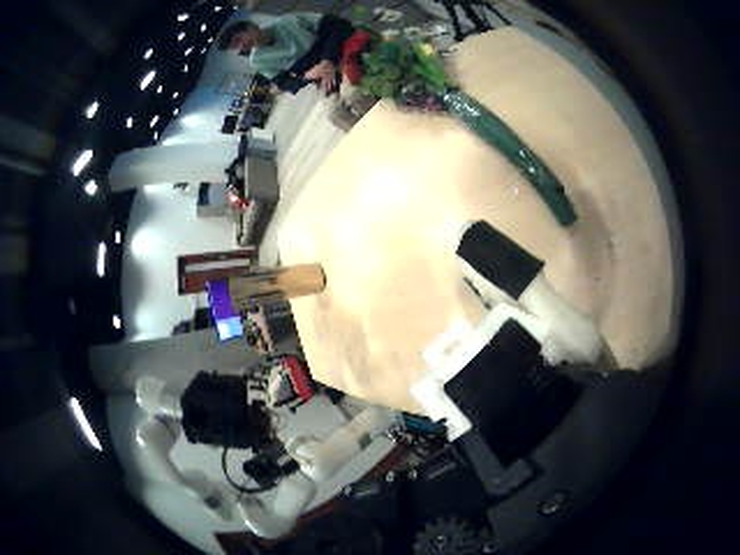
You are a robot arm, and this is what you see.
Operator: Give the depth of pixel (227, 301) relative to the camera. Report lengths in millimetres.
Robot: Maybe 1653 millimetres.
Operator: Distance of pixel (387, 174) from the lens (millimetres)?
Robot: Maybe 350 millimetres.
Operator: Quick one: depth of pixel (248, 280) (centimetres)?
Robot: Estimated at 39.9 centimetres.
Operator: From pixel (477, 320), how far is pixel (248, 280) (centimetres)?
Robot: Estimated: 50.9 centimetres.
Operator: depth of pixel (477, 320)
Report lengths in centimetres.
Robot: That's 25.8 centimetres.
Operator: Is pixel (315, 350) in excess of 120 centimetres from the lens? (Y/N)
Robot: N.
